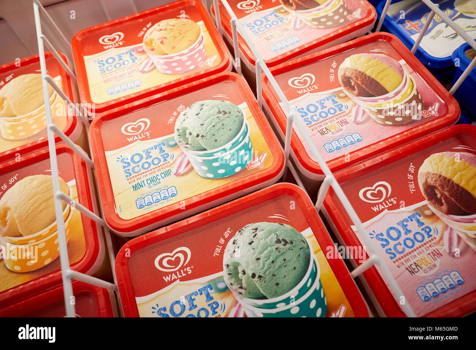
Operator: Range to the ice cream tub at column 239, row 264?
Robot: around 33.5 centimeters
Operator: How long is the ice cream tub at column 239, row 264, as best you can tell?
Robot: around 22.0 centimeters
